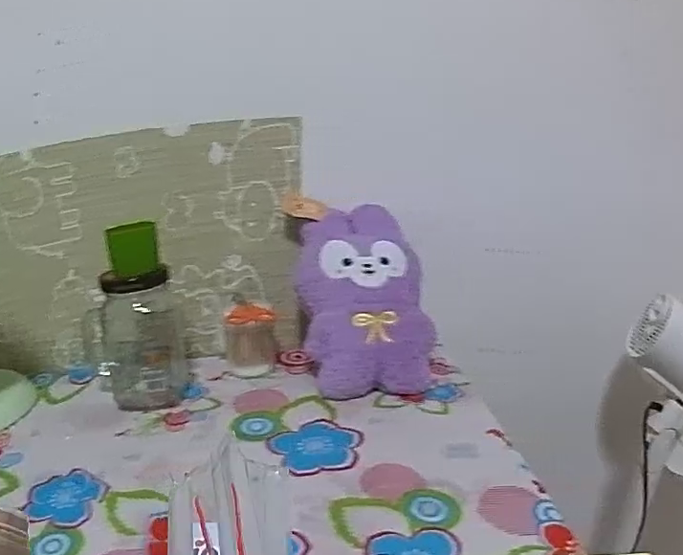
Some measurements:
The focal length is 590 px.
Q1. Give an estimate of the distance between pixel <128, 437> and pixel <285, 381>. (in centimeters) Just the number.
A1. 18.6

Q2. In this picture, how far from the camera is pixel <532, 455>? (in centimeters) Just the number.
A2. 82.0

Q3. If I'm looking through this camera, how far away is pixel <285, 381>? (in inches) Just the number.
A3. 24.9

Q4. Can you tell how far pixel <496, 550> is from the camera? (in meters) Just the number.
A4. 0.363

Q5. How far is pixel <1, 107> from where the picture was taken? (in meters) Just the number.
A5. 0.603

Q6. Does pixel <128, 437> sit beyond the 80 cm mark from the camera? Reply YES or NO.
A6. NO.

